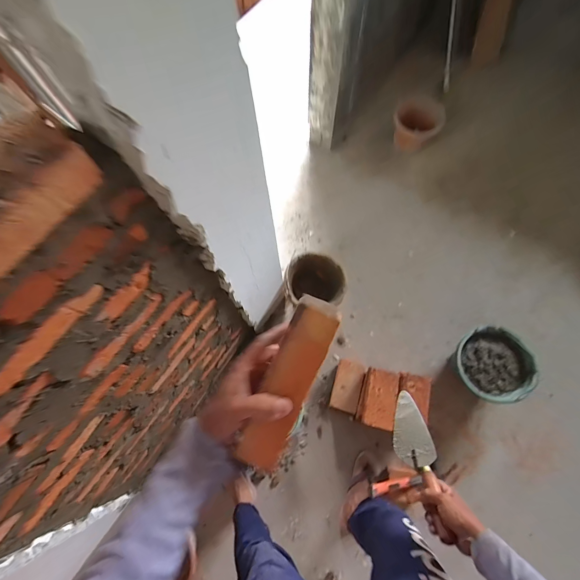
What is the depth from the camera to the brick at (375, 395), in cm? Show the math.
Edge pixels: (386, 370), (373, 427)
Actual size parallel to the image plane ≈ 20.8 cm
Apparent size = √((386 - 373)² + (427 - 370)²) = 58 px
Focal length ≈ 300 px
Depth = focal length × actual size / apparent size = 300 × 20.8 / 58 = 107.6 cm
